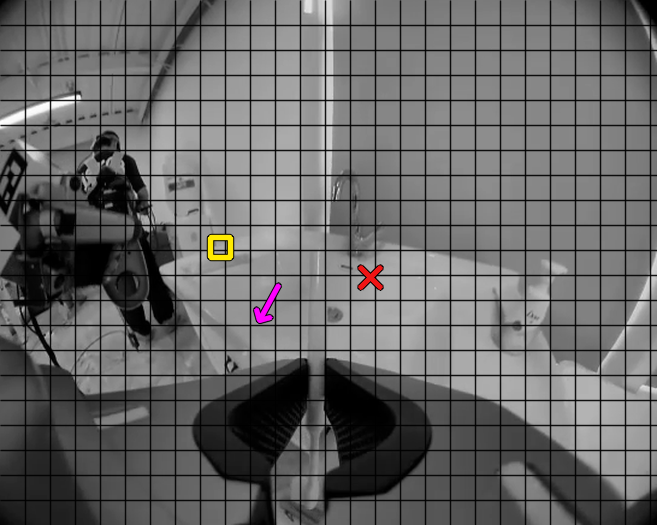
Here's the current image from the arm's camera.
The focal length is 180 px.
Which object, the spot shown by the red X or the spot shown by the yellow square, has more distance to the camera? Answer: spot shown by the yellow square
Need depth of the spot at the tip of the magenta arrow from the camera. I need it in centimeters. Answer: 50.8
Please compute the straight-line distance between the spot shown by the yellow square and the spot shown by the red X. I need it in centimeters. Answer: 58.4
